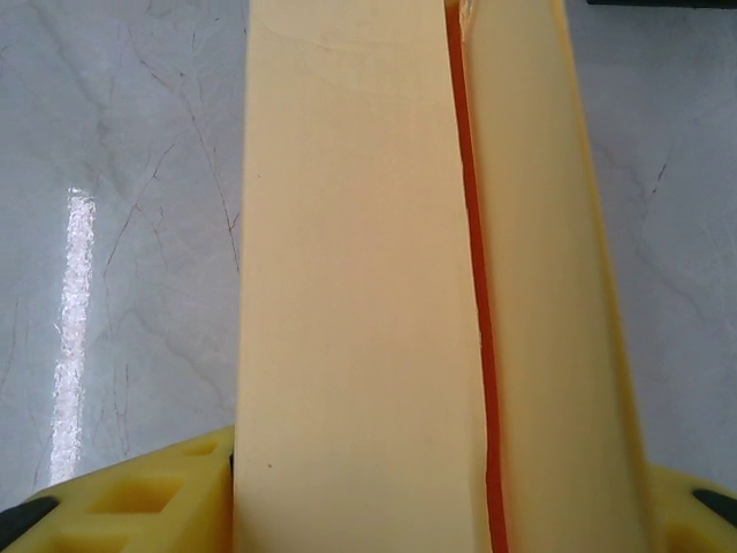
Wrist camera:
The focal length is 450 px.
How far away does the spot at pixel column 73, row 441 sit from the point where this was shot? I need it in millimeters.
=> 159 millimeters, roughly.
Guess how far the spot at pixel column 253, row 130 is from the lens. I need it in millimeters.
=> Depth: 83 millimeters.
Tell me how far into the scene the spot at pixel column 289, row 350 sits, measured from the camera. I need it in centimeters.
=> 7 centimeters or so.
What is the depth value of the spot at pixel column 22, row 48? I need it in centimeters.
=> Around 20 centimeters.
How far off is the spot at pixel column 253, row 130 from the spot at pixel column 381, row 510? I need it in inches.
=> Close to 3 inches.
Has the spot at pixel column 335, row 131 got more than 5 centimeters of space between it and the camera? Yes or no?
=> Yes
